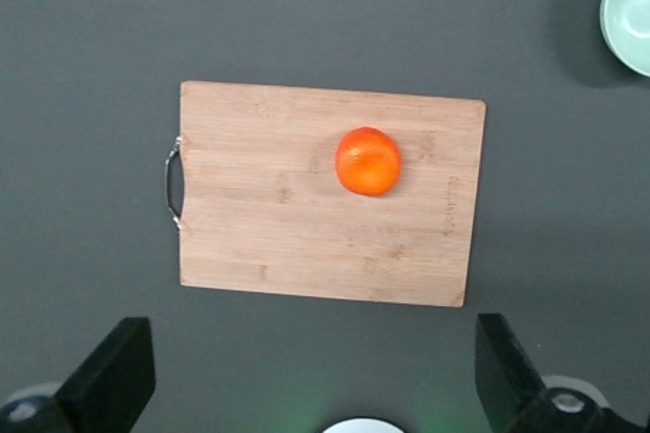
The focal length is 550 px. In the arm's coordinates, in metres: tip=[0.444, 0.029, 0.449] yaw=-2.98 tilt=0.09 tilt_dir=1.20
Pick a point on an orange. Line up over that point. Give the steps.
Orange: pixel (367, 158)
Going straight down, the gripper lands at: (357, 141)
Error right in the image ~ 0.009 m
Error up in the image ~ -0.016 m
Image right, in the arm's axes = (cos(yaw), sin(yaw)) = (cos(-2.98), sin(-2.98)) = (-0.987, -0.161)
Image up, in the arm's axes = (-sin(yaw), cos(yaw)) = (0.161, -0.987)
Move = error right * image right + error up * image up = 0.009 * (-0.987, -0.161) + (-0.016) * (0.161, -0.987) = (-0.011, 0.014) m
Target = tip + move = (0.444, 0.029) + (-0.011, 0.014) = (0.433, 0.043) m
Length of the move = sqrt((-0.011)**2 + 0.014**2) = 0.018 m
Already lined up (within 0.02 m)? 0.018 < 0.02, so yes
